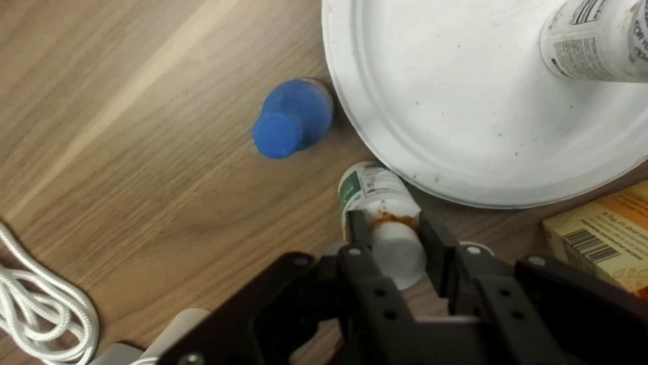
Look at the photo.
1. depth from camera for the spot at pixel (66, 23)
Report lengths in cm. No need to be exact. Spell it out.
Twenty-three centimetres.
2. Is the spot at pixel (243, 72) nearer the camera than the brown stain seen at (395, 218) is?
No.
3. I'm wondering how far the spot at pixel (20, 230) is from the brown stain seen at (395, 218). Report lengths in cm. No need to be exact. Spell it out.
Twenty-seven centimetres.
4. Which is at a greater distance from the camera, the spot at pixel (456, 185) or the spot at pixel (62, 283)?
The spot at pixel (62, 283).
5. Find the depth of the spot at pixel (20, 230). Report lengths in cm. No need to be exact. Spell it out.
Twenty-seven centimetres.
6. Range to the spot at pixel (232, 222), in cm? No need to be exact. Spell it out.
Twenty-six centimetres.
